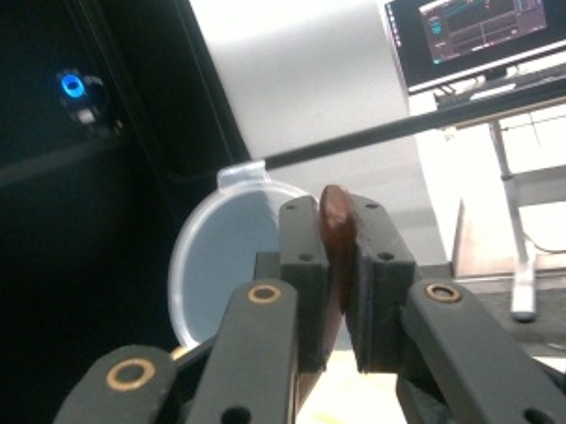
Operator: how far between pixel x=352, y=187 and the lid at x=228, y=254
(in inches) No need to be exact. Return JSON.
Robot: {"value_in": 61}
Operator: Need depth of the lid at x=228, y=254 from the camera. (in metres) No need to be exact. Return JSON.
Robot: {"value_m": 0.29}
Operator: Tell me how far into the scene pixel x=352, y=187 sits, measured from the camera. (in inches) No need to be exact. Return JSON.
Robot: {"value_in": 70}
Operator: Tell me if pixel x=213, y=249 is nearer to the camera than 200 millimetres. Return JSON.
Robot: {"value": false}
